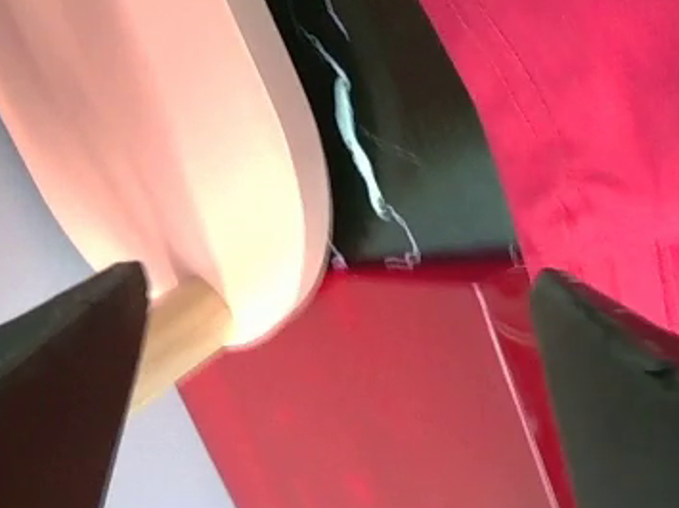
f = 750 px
If I'm looking through this camera, how far away is the spot at <98, 199>?
0.320 m.
The spot at <599, 130> farther than the spot at <79, 321> by?
0.069 m.
Guess how far the spot at <209, 4> is from the lens.
0.218 m.
